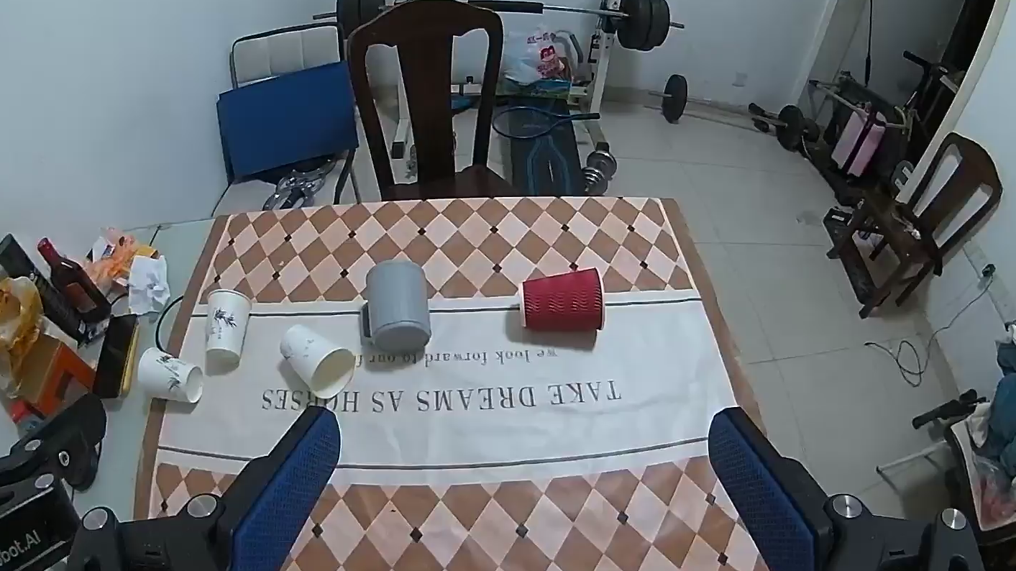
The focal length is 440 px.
If a robot asked for the item further left, in the camera's view, chose wrongly, which did it take, the red ribbed paper cup or the grey mug?
the red ribbed paper cup
If a caption for this image read 'the grey mug is on the left, the red ribbed paper cup is on the right', would the caption contain an error?
no
